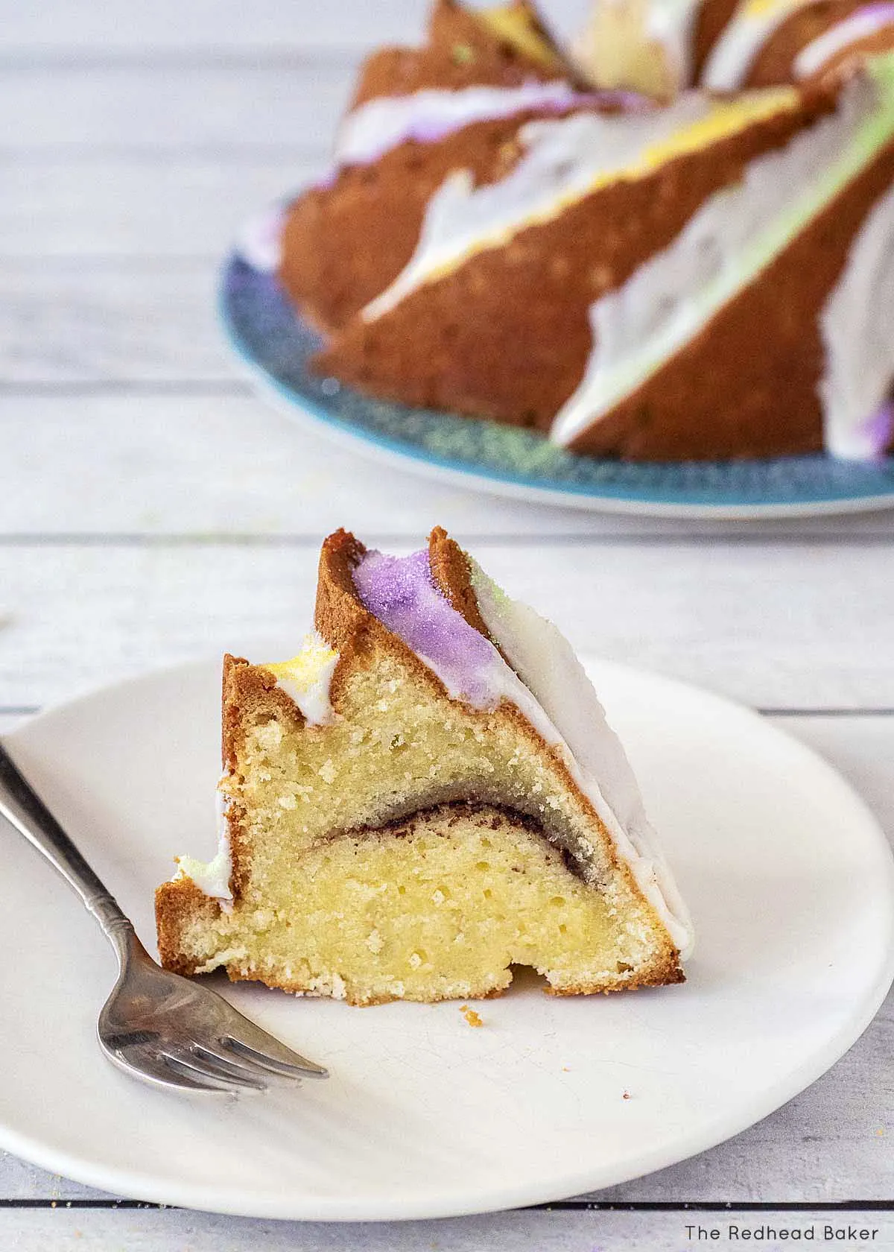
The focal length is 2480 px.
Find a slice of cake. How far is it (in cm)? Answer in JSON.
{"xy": [423, 804], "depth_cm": 45.5}
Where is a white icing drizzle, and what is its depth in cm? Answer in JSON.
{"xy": [582, 741], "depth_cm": 45.2}
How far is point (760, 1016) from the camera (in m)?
0.428
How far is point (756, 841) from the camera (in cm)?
47.7
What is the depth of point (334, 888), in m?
0.458
